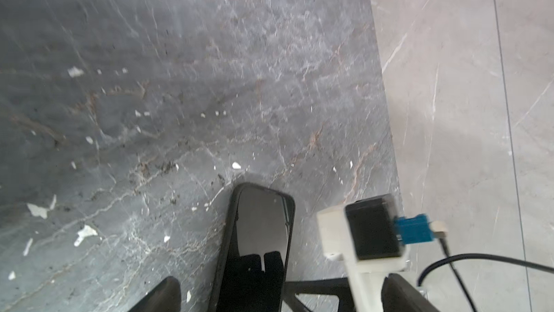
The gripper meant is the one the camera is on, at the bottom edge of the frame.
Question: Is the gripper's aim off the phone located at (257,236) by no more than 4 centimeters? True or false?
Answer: False.

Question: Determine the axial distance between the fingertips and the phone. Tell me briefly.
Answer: The phone: 10.7 centimeters.

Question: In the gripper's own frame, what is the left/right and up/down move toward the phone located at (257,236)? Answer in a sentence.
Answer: Move the gripper 2.3 centimeters to the left and 7.3 centimeters down.

